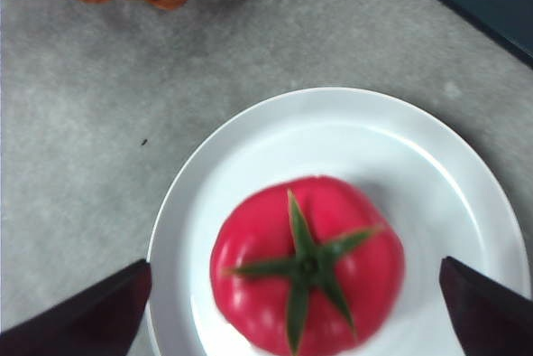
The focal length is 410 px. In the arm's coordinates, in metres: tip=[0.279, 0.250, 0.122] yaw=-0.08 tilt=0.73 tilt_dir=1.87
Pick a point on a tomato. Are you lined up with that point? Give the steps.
Tomato: at (307, 269)
Going straight down, the gripper lands at: (323, 276)
Error right in the picture ~ -0.005 m
Error up in the picture ~ 0.003 m
Picture right, in the arm's axes = (cos(yaw), sin(yaw)) = (cos(-0.08), sin(-0.08)) = (0.997, -0.080)
Picture up, in the arm's axes = (-sin(yaw), cos(yaw)) = (0.080, 0.997)
Move = error right * picture right + error up * picture up = -0.005 * (0.997, -0.080) + 0.003 * (0.080, 0.997) = (-0.005, 0.003) m
Goal = tip + move = (0.279, 0.250) + (-0.005, 0.003) = (0.274, 0.253) m
Distance to move = sqrt((-0.005)**2 + 0.003**2) = 0.006 m
Lined up (within 0.02 m)? 0.006 < 0.02, so yes
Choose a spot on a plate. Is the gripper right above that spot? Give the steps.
Plate: at (433, 192)
Going straight down, the gripper lands at: (323, 276)
Error right in the picture ~ 0.043 m
Error up in the picture ~ 0.043 m
Picture right, in the arm's axes = (cos(yaw), sin(yaw)) = (cos(-0.08), sin(-0.08)) = (0.997, -0.080)
Picture up, in the arm's axes = (-sin(yaw), cos(yaw)) = (0.080, 0.997)
Move = error right * picture right + error up * picture up = 0.043 * (0.997, -0.080) + 0.043 * (0.080, 0.997) = (0.046, 0.039) m
Goal = tip + move = (0.279, 0.250) + (0.046, 0.039) = (0.325, 0.289) m
Distance to move = sqrt(0.046**2 + 0.039**2) = 0.060 m
Lined up (within 0.02 m)? 0.060 >= 0.02, so no
